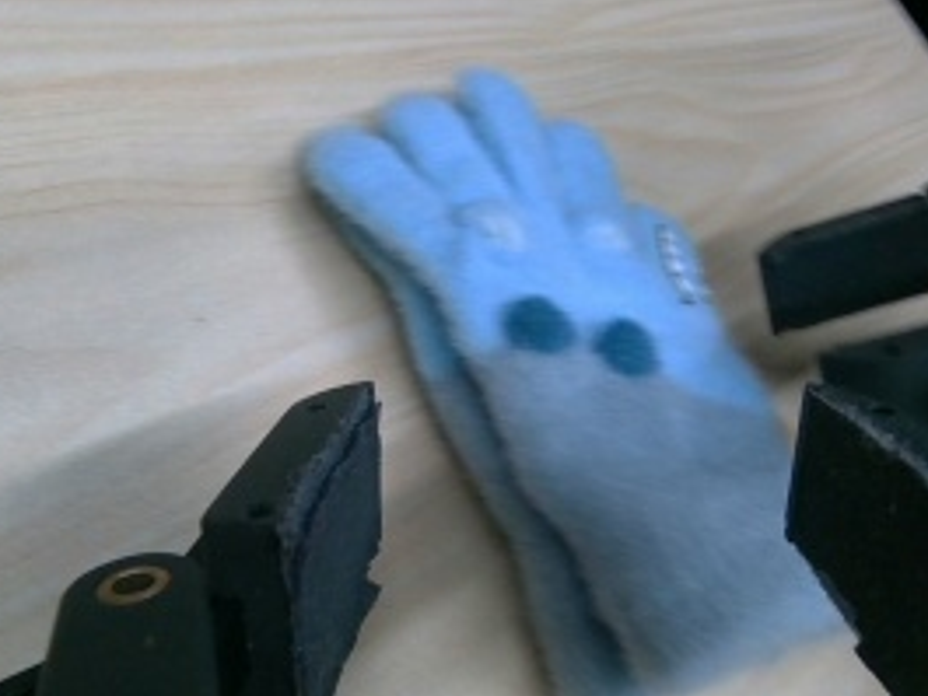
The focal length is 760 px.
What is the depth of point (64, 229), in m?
0.12
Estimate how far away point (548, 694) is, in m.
0.14
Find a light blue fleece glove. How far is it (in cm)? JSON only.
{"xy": [597, 393], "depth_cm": 13.6}
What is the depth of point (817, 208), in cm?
25.4
